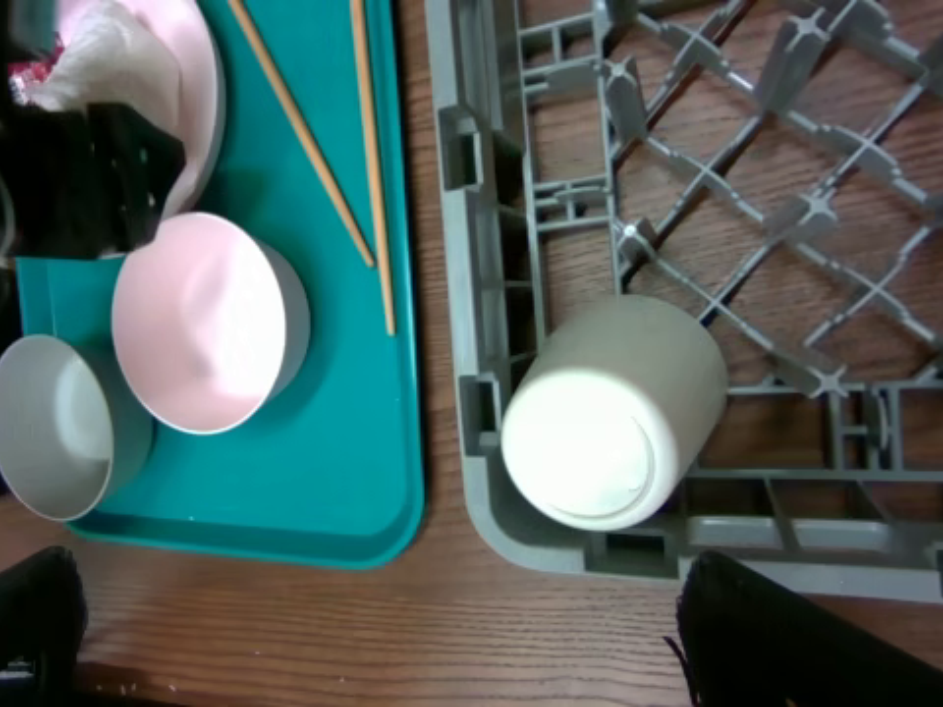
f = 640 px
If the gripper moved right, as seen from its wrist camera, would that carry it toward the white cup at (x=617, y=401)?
Yes
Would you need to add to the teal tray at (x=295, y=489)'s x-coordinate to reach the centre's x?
Yes
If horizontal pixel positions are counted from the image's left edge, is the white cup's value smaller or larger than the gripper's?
Larger
